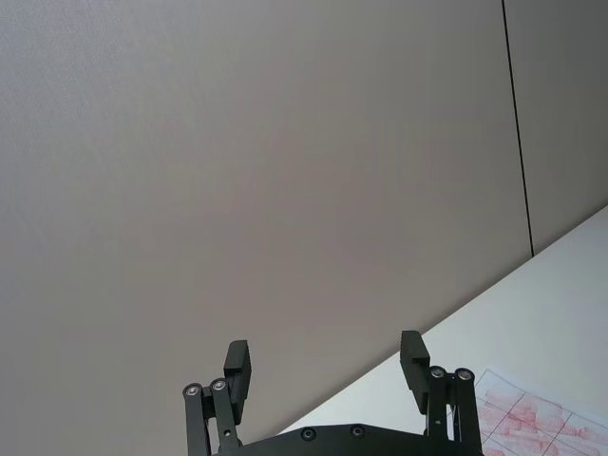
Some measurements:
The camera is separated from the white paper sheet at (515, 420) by 0.319 meters.
